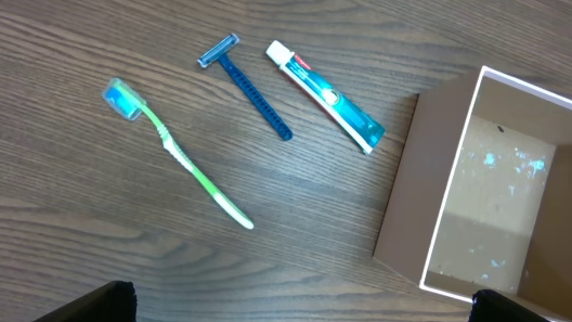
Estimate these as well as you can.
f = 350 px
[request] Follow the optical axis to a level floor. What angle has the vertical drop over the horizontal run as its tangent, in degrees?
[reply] 82
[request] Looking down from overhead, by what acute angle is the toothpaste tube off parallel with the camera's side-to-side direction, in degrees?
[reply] 41
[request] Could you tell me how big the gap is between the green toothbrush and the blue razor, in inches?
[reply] 2.4
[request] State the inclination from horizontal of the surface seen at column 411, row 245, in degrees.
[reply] 89
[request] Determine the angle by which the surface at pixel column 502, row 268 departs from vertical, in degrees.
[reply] 90
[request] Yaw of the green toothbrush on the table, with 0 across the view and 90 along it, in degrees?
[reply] 46
